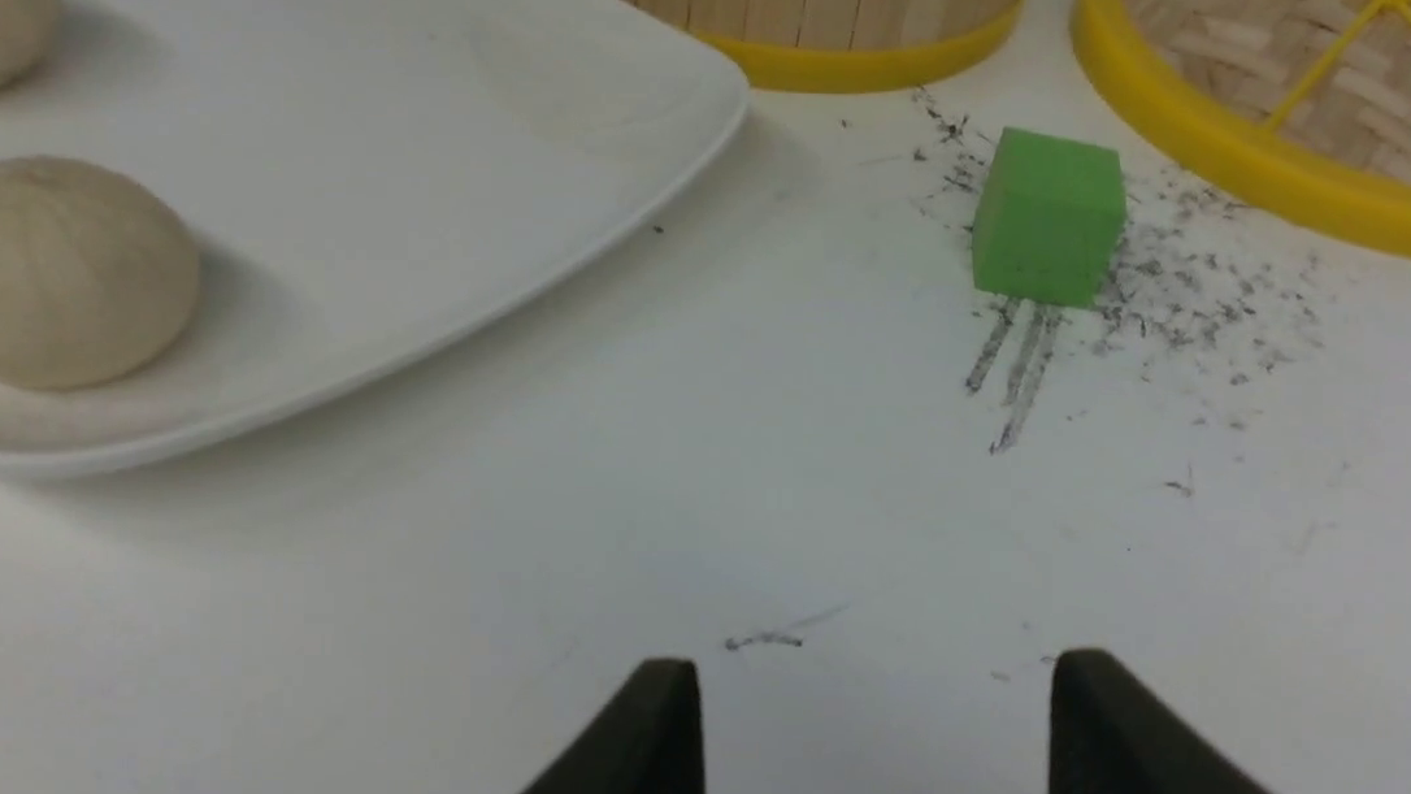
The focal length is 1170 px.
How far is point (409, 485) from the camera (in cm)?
26.0
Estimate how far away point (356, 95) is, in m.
0.35
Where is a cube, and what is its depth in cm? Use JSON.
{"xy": [1054, 192], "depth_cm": 32.7}
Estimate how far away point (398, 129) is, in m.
0.34
